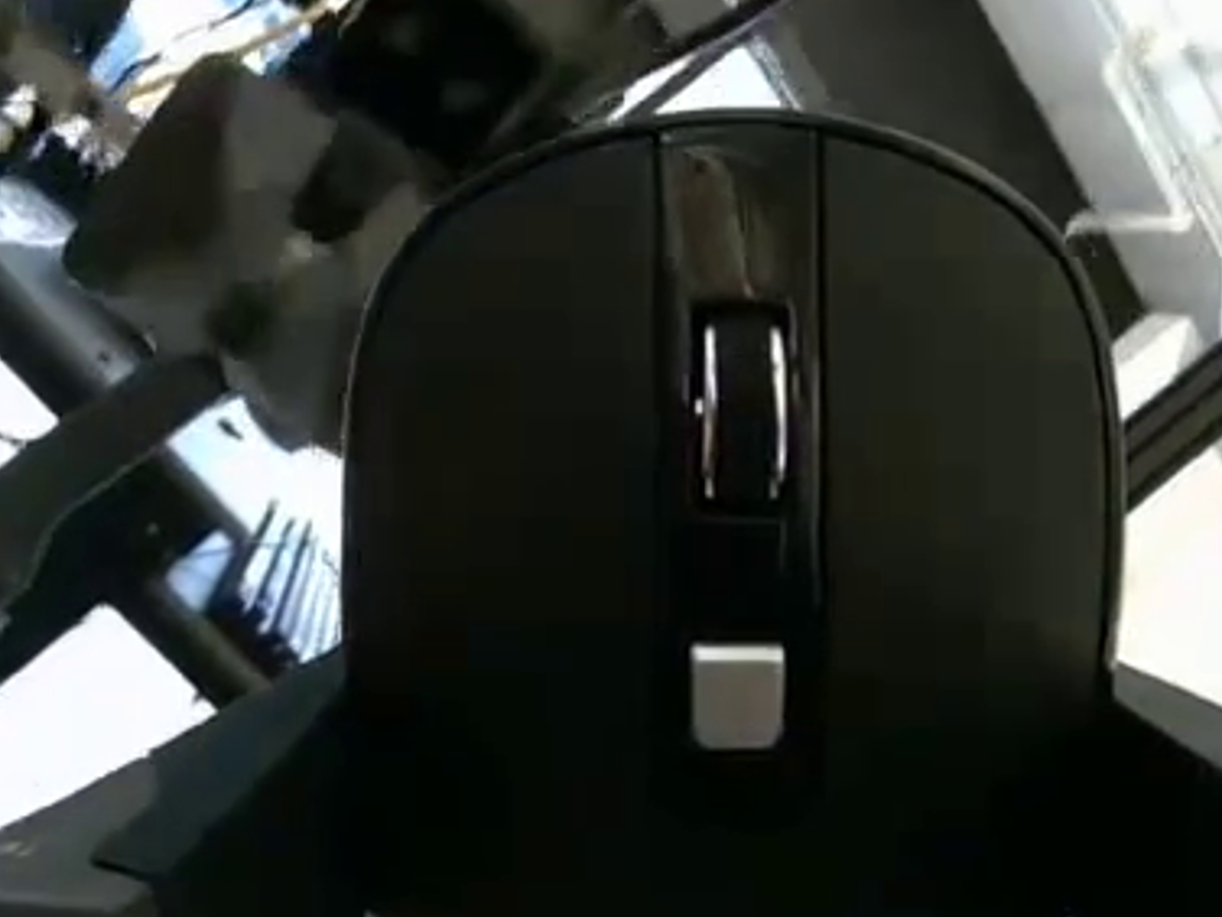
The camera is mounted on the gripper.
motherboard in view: No
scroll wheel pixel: 742,411
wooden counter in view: No
